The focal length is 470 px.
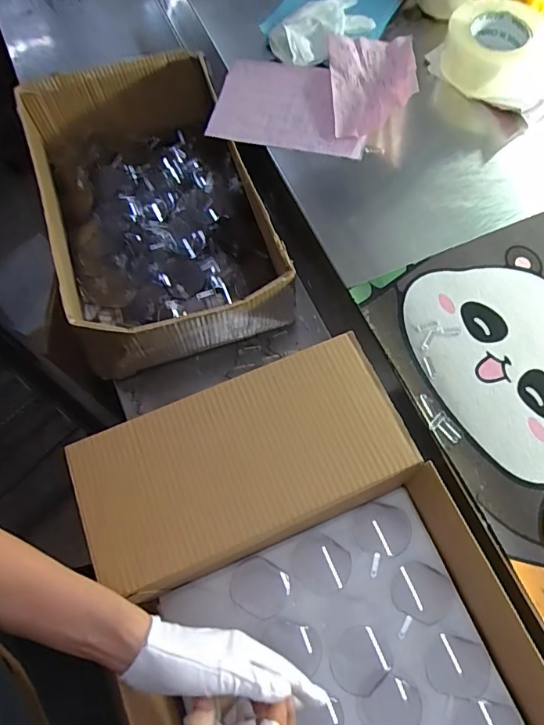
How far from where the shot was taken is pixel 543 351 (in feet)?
1.615

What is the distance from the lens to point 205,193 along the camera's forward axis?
729 millimetres

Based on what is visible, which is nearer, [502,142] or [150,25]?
[502,142]

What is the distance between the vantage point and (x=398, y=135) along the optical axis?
65.5 cm

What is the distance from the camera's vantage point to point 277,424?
47.5 cm

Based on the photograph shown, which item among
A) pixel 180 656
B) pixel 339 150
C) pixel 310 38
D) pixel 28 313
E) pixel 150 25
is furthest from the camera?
pixel 28 313

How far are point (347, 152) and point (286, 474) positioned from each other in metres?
0.427

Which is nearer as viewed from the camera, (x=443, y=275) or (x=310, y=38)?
(x=443, y=275)

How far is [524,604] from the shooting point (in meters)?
0.393

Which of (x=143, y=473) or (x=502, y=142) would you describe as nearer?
(x=143, y=473)

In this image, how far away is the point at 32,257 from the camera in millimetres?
1758

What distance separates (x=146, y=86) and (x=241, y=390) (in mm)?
536

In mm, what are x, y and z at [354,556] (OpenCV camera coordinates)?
(94, 218, 511)

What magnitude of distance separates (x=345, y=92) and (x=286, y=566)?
2.073ft

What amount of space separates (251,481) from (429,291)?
290 mm

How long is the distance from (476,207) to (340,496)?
15.66 inches

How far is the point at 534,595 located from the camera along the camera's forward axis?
0.395m

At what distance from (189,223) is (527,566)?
0.604m

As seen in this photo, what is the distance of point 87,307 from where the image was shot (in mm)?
682

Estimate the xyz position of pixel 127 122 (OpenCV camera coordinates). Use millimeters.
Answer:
(-222, -371, 791)

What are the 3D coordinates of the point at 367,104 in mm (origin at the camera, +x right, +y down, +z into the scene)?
(132, -349, 669)

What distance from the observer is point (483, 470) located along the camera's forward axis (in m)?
0.444

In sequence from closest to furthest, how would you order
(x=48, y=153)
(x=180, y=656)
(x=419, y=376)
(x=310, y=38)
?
1. (x=180, y=656)
2. (x=419, y=376)
3. (x=310, y=38)
4. (x=48, y=153)
